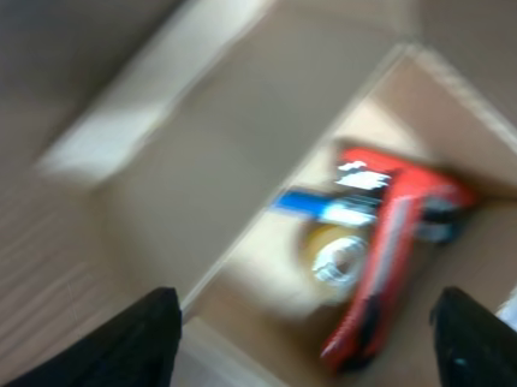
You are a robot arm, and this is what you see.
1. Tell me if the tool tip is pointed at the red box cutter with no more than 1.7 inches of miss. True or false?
false
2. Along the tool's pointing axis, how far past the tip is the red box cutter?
7.4 inches
